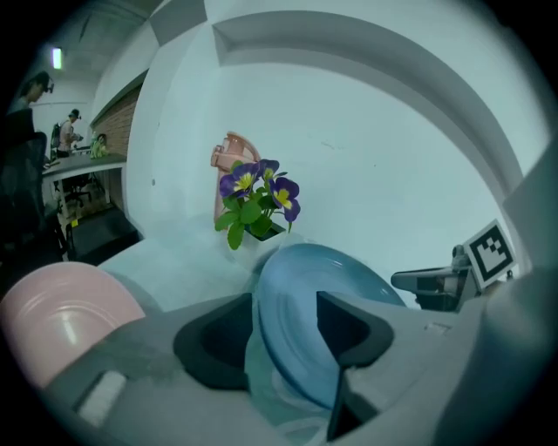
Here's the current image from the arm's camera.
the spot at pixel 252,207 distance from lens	12.1 cm
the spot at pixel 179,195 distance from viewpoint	53.8 cm
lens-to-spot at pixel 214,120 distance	43.5 cm
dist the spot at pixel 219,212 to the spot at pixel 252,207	17.7 cm
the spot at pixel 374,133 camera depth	32.7 cm
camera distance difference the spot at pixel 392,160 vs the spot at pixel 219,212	7.5 cm
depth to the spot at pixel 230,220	13.3 cm
